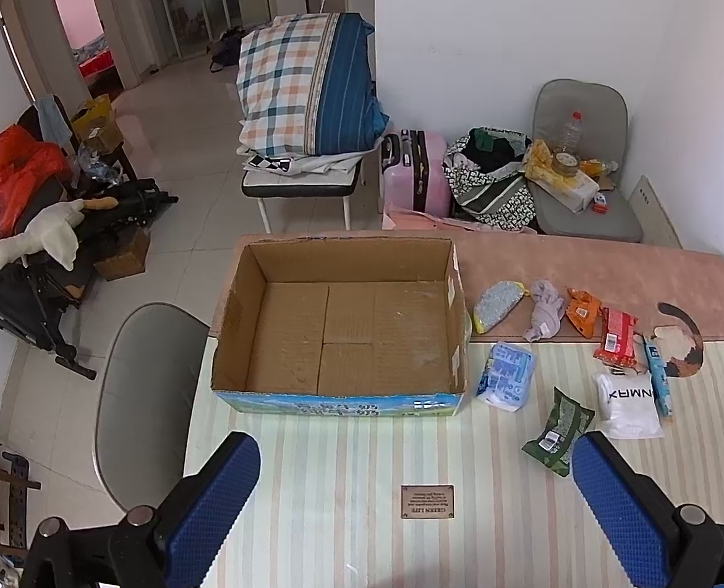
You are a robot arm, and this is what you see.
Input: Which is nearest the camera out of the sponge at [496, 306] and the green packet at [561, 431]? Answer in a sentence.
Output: The green packet is closer to the camera.
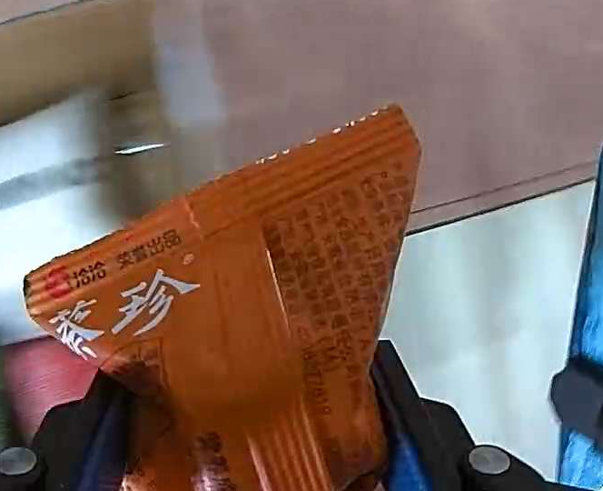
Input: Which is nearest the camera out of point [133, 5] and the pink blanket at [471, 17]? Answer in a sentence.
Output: Point [133, 5] is closer to the camera.
